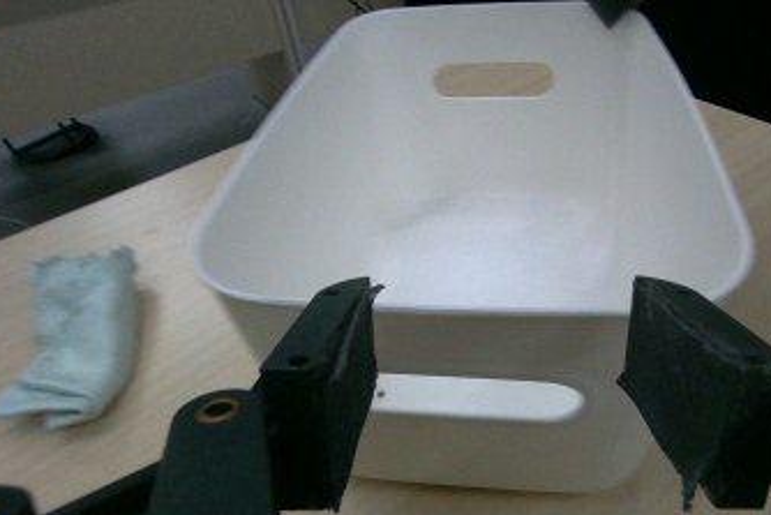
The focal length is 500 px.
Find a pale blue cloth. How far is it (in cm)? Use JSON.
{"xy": [72, 382], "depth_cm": 28.6}
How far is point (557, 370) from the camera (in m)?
0.166
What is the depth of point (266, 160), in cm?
24.0
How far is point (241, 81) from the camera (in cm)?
218.8
